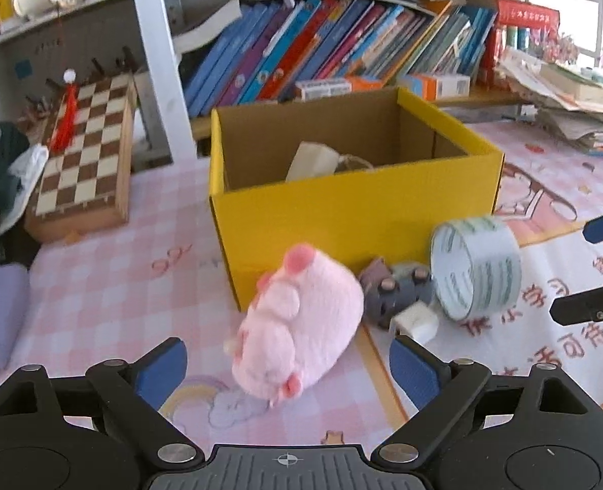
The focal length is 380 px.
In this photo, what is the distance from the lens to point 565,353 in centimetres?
25.2

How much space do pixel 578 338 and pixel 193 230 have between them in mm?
418

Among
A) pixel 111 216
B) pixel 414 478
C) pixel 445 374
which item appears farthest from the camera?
pixel 111 216

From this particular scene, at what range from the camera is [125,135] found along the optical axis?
0.484 metres

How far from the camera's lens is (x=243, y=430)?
0.237m

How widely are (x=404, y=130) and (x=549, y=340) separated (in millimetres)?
301

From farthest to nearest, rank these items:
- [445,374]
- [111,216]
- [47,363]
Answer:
[111,216]
[47,363]
[445,374]

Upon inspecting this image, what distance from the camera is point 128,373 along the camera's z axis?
0.093 meters

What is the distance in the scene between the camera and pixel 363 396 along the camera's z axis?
0.252 meters

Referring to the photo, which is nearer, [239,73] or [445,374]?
[445,374]

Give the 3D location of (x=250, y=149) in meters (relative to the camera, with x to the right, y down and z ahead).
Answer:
(-0.062, -0.117, 0.453)

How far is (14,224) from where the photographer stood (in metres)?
0.401

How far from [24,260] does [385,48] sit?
0.684 metres

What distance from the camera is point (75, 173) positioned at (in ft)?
1.436

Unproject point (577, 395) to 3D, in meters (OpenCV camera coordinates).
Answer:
(0.067, 0.036, 0.068)

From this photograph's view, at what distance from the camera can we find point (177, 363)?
0.393 ft

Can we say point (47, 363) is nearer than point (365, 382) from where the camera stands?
No

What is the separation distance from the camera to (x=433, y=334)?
0.892 feet

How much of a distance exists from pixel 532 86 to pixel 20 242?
0.833 meters

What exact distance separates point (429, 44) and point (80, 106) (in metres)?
0.637

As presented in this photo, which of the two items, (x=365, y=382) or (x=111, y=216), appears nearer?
(x=365, y=382)

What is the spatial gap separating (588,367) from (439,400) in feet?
0.890

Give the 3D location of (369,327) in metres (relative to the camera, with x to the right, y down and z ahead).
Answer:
(0.056, 0.067, 0.299)
